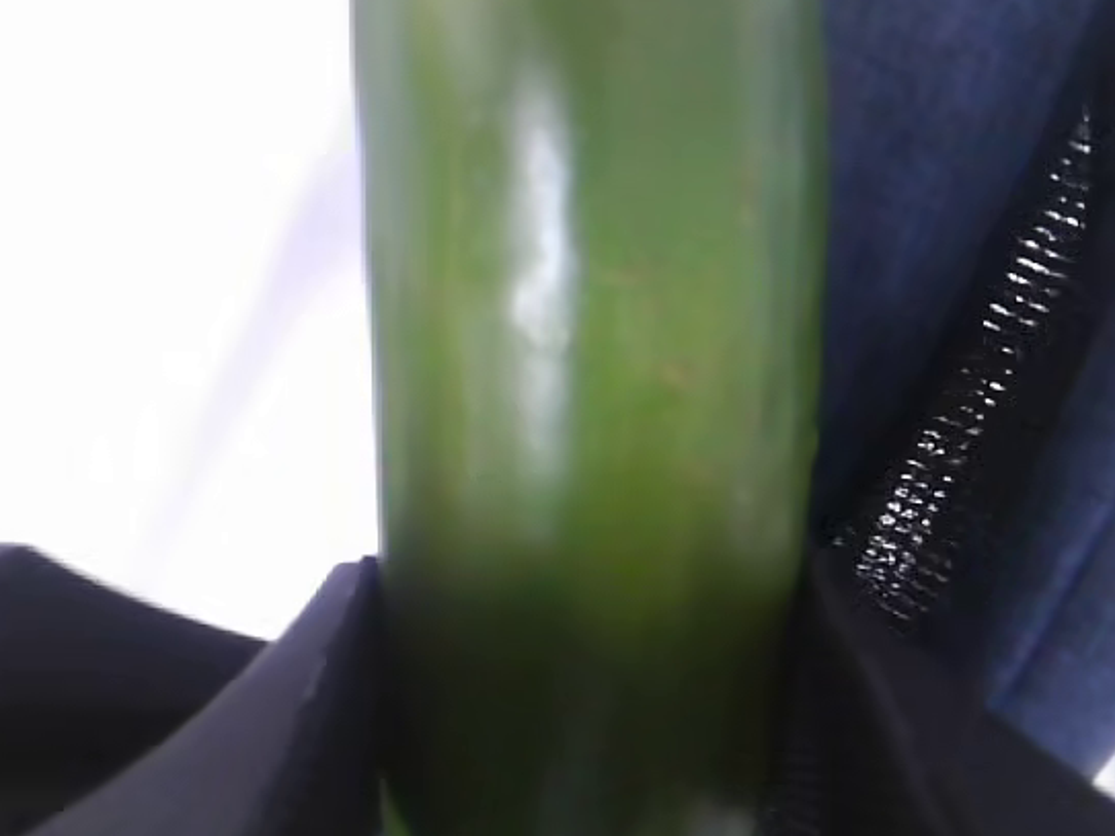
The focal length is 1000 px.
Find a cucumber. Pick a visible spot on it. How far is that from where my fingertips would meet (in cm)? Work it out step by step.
Where the fingertips would meet: pixel (584, 623), depth ~ 12.1 cm
Cucumber: pixel (596, 130), depth ~ 8.1 cm
Forward = object depth - fingertip depth = 8.1 - 12.1 = -4.0 cm
Right of the fingertips ~ 0.1 cm
Down from the fingertips ~ -4.8 cm
Distance = sqrt(forward**2 + right**2 + down**2) = sqrt((-4.0)**2 + 0.1**2 + (-4.8)**2) = 6.2 cm
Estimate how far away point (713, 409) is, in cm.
8.9
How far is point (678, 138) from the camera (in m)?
0.082
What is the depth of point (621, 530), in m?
0.091
